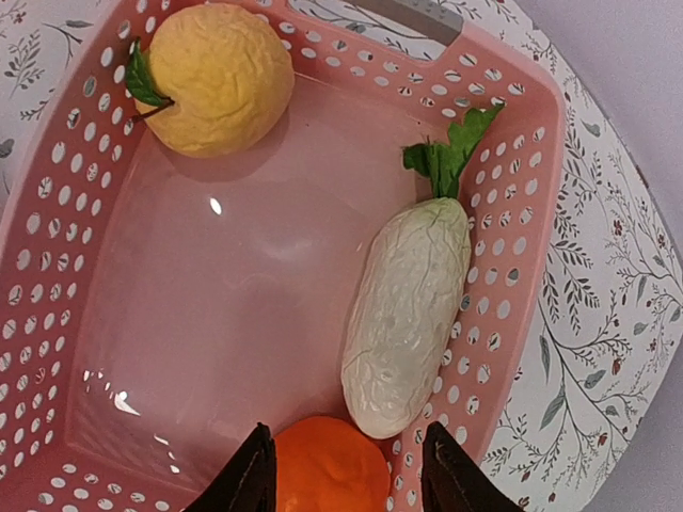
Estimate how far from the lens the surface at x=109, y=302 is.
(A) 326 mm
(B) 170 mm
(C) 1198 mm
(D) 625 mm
(B)
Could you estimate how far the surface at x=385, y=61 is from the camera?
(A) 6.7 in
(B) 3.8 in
(A)
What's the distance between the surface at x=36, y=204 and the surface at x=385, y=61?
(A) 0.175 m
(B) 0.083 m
(A)
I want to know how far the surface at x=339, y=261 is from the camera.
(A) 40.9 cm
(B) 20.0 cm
(B)
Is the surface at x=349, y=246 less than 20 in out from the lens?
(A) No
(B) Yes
(B)
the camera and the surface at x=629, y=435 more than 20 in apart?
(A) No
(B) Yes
(A)
